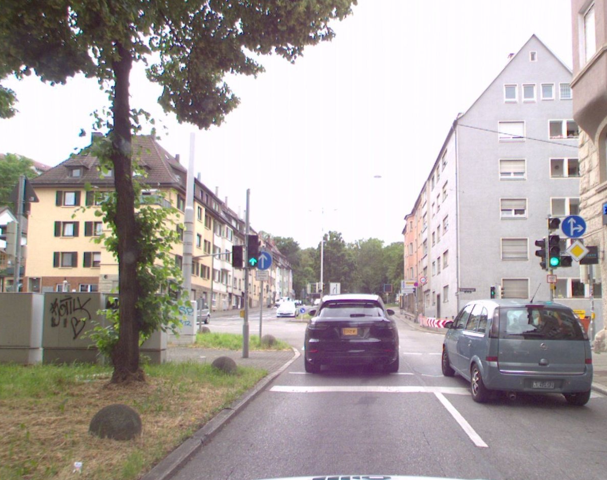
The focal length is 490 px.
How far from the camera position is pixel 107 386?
22.5 ft

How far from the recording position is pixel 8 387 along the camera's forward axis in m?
6.60

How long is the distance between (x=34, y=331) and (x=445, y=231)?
34.1m

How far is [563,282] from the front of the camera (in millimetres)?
32427

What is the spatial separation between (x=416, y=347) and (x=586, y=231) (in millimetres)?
6187

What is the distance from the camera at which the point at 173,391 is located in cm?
685

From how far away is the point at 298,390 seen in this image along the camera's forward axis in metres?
8.06

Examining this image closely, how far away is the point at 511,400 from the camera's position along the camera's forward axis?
6755 mm

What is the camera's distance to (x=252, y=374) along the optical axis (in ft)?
29.3

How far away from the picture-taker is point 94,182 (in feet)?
23.4

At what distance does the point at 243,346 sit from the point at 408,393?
26.7 feet

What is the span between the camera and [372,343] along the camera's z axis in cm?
922

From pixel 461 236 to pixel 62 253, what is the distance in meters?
38.2

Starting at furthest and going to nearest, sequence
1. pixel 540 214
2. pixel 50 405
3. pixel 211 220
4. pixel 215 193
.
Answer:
pixel 215 193 > pixel 211 220 > pixel 540 214 > pixel 50 405

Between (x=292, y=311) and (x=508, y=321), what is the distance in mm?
39739

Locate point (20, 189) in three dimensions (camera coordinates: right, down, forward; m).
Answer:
(-7.13, -1.19, 13.41)

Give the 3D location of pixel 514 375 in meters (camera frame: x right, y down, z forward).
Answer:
(2.97, 1.87, 6.51)

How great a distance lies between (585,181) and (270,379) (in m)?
11.3

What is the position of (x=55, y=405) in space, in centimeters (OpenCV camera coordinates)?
(-287, 192, 585)

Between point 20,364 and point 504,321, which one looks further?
point 20,364

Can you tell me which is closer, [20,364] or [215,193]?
[20,364]

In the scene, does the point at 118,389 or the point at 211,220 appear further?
the point at 211,220

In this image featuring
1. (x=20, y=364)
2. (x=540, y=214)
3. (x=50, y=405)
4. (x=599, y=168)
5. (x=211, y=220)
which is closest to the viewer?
(x=50, y=405)
